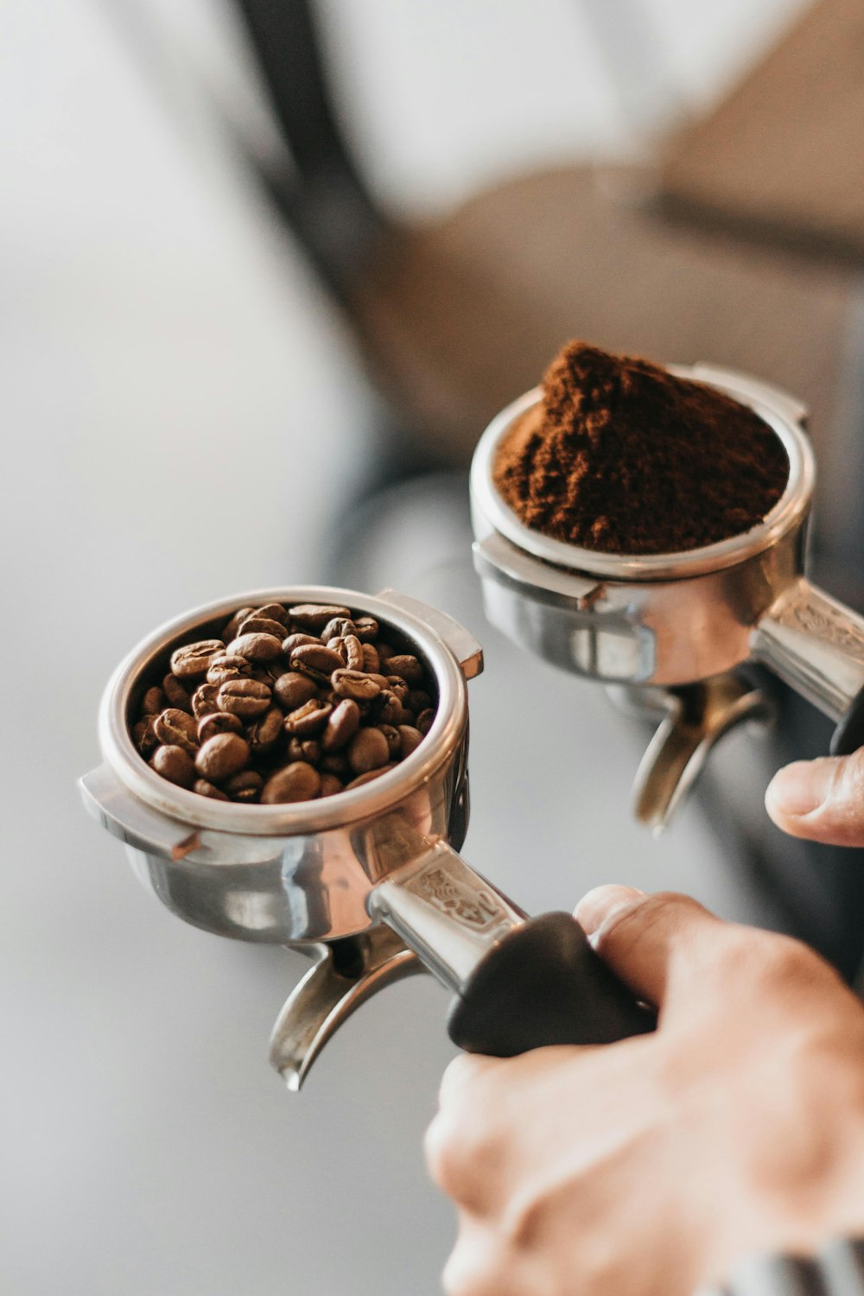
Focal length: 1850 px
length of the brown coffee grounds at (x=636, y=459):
6 centimeters
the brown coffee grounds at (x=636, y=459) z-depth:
37 centimeters
